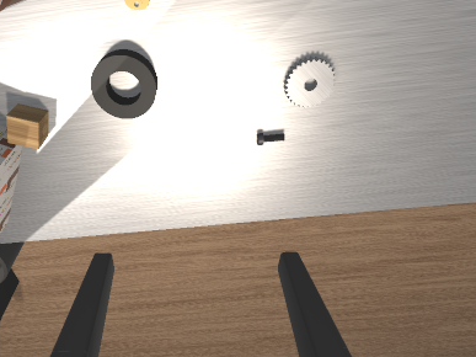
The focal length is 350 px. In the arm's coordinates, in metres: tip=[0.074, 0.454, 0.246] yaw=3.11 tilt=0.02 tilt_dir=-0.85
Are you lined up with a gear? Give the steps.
Gear: at (306, 73)
Spot straight below the gripper: (192, 61)
Offset right in the picture ~ 0.105 m
Offset up in the picture ~ -0.007 m
Picture right, in the arm's axes = (cos(yaw), sin(yaw)) = (cos(3.11), sin(3.11)) = (-1.000, 0.032)
Picture up, in the arm's axes = (-sin(yaw), cos(yaw)) = (-0.032, -1.000)
Move = offset right * picture right + offset up * picture up = 0.105 * (-1.000, 0.032) + (-0.007) * (-0.032, -1.000) = (-0.105, 0.010) m
Target = tip + move = (0.074, 0.454) + (-0.105, 0.010) = (-0.031, 0.464) m
Distance to move = sqrt((-0.105)**2 + 0.010**2) = 0.105 m
Lined up (within 0.02 m)? 0.105 >= 0.02, so no
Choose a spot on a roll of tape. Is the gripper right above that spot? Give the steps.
Roll of tape: at (112, 97)
Spot straight below the gripper: (192, 61)
Offset right in the picture ~ -0.075 m
Offset up in the picture ~ -0.030 m
Picture right, in the arm's axes = (cos(yaw), sin(yaw)) = (cos(3.11), sin(3.11)) = (-1.000, 0.032)
Picture up, in the arm's axes = (-sin(yaw), cos(yaw)) = (-0.032, -1.000)
Move = offset right * picture right + offset up * picture up = -0.075 * (-1.000, 0.032) + (-0.030) * (-0.032, -1.000) = (0.076, 0.028) m
Target = tip + move = (0.074, 0.454) + (0.076, 0.028) = (0.150, 0.482) m
Distance to move = sqrt(0.076**2 + 0.028**2) = 0.081 m
Lined up (within 0.02 m)? 0.081 >= 0.02, so no
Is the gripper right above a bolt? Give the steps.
Bolt: at (268, 138)
Spot straight below the gripper: (192, 61)
Offset right in the picture ~ 0.080 m
Offset up in the picture ~ -0.075 m
Picture right, in the arm's axes = (cos(yaw), sin(yaw)) = (cos(3.11), sin(3.11)) = (-1.000, 0.032)
Picture up, in the arm's axes = (-sin(yaw), cos(yaw)) = (-0.032, -1.000)
Move = offset right * picture right + offset up * picture up = 0.080 * (-1.000, 0.032) + (-0.075) * (-0.032, -1.000) = (-0.078, 0.078) m
Target = tip + move = (0.074, 0.454) + (-0.078, 0.078) = (-0.004, 0.532) m
Distance to move = sqrt((-0.078)**2 + 0.078**2) = 0.110 m
Lined up (within 0.02 m)? 0.110 >= 0.02, so no
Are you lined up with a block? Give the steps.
Block: at (27, 126)
Spot straight below the gripper: (192, 61)
Offset right in the picture ~ -0.155 m
Offset up in the picture ~ -0.053 m
Picture right, in the arm's axes = (cos(yaw), sin(yaw)) = (cos(3.11), sin(3.11)) = (-1.000, 0.032)
Picture up, in the arm's axes = (-sin(yaw), cos(yaw)) = (-0.032, -1.000)
Move = offset right * picture right + offset up * picture up = -0.155 * (-1.000, 0.032) + (-0.053) * (-0.032, -1.000) = (0.157, 0.048) m
Target = tip + move = (0.074, 0.454) + (0.157, 0.048) = (0.231, 0.502) m
Distance to move = sqrt(0.157**2 + 0.048**2) = 0.164 m
Lined up (within 0.02 m)? 0.164 >= 0.02, so no
